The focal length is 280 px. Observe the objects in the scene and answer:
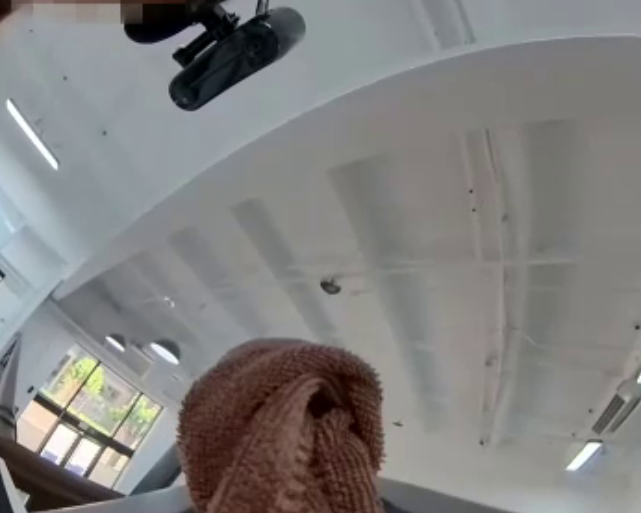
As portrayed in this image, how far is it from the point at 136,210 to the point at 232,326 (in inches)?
117.90

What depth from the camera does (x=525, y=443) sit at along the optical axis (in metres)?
4.13

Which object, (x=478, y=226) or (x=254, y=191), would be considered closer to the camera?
(x=254, y=191)

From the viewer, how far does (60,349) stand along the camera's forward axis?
553.6 centimetres

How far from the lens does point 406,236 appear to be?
2.89 m

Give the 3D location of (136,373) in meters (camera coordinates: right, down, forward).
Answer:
(-5.473, 3.209, 6.721)

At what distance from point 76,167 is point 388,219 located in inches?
206.93

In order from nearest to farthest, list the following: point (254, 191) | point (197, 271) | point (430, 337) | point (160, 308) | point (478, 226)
point (254, 191) < point (478, 226) < point (430, 337) < point (197, 271) < point (160, 308)

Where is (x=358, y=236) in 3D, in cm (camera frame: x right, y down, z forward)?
(41.9, -23.0, 316.3)

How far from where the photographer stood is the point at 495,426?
165.04 inches

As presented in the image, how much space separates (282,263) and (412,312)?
1859 millimetres

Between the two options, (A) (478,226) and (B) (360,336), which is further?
(B) (360,336)

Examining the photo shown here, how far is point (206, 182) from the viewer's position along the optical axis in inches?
55.52

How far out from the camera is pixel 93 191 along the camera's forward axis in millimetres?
4214

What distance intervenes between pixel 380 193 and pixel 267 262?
1.96 meters

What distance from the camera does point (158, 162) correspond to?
3551mm

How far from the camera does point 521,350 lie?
296.9cm

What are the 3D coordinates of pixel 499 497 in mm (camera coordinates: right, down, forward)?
(3828, 4532, 3811)

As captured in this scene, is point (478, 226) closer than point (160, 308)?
Yes

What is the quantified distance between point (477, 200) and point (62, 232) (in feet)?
23.32

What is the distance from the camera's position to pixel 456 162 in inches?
87.95

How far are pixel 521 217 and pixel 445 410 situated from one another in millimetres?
4130

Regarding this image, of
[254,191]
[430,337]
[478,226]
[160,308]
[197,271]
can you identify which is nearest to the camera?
[254,191]
